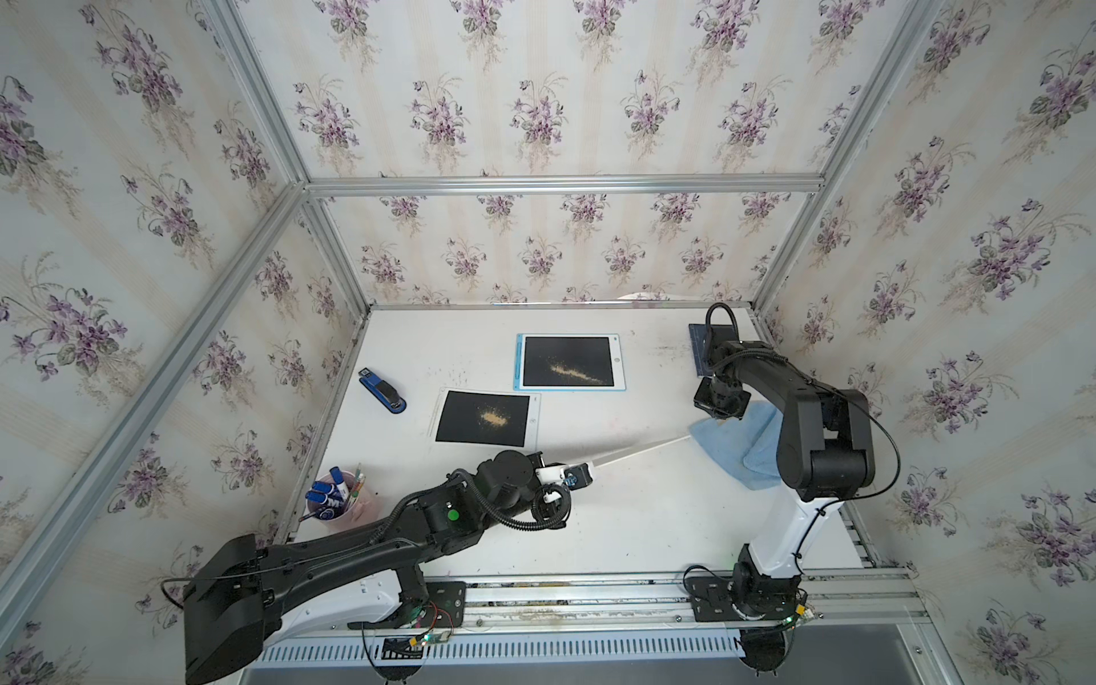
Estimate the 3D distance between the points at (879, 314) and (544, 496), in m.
0.781
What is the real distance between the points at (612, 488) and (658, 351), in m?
0.406
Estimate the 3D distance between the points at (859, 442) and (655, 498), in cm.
45.3
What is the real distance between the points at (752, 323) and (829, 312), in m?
0.226
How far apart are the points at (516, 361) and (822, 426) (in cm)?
71.2
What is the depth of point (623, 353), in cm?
112.4
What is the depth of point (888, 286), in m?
0.836
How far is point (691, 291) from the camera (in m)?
1.270
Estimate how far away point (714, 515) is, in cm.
84.7
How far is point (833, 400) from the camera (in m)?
0.549
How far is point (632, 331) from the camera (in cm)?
118.2
